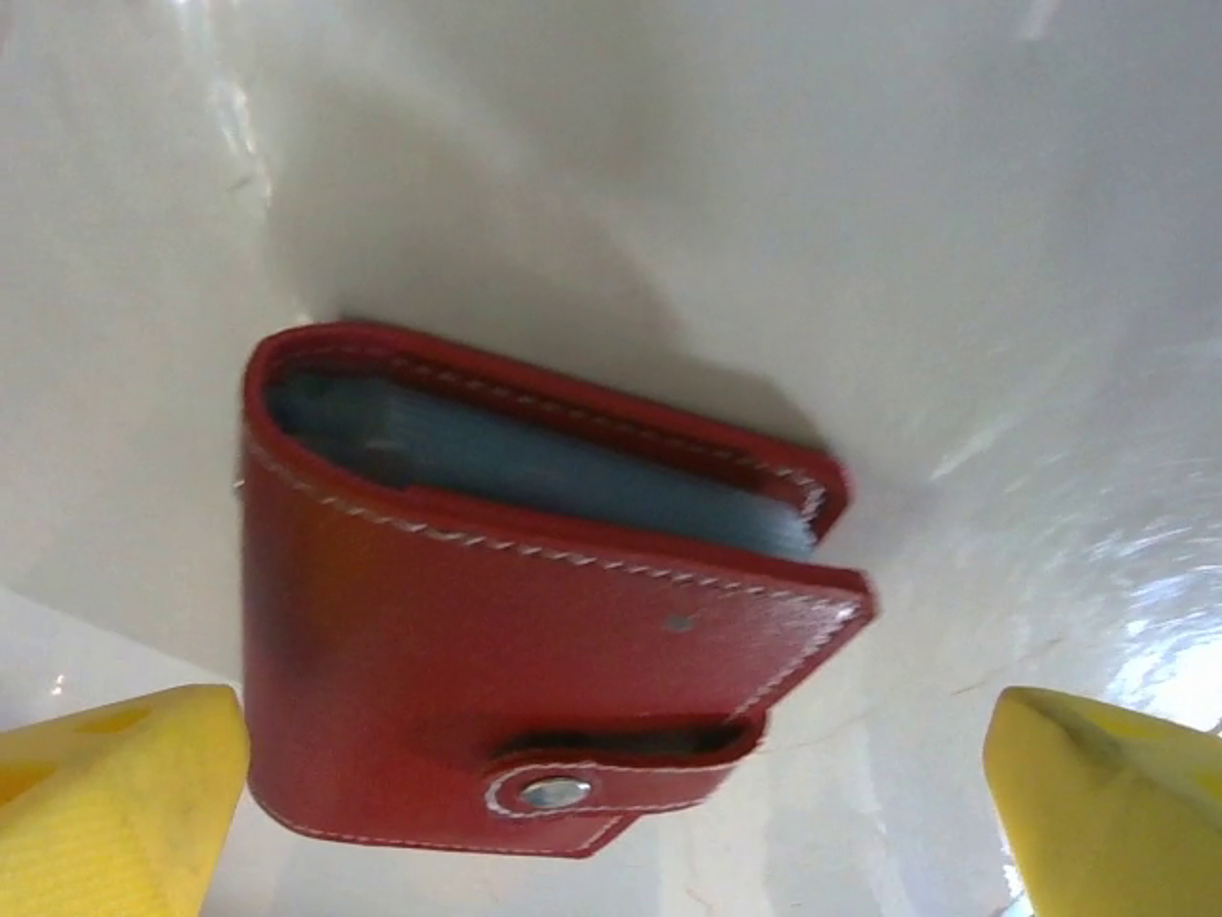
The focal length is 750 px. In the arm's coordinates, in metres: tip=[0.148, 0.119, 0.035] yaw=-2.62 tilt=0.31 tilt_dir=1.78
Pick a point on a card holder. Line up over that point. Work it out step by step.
Card holder: pixel (537, 602)
Spot straight below the gripper: (621, 693)
Gap right in the image ≈ -0.009 m
Gap up in the image ≈ 0.022 m
Image right, in the arm's axes = (cos(yaw), sin(yaw)) = (cos(-2.62), sin(-2.62)) = (-0.867, -0.498)
Image up, in the arm's axes = (-sin(yaw), cos(yaw)) = (0.498, -0.867)
Move = gap right × image right + gap up × image up = -0.009 × (-0.867, -0.498) + 0.022 × (0.498, -0.867) = (0.019, -0.015) m
Target = tip + move = (0.148, 0.119) + (0.019, -0.015) = (0.167, 0.104) m
Distance to move = √(0.019² + (-0.015)²) = 0.024 m
Lined up already (within 0.02 m)? 0.024 ≥ 0.02, so no
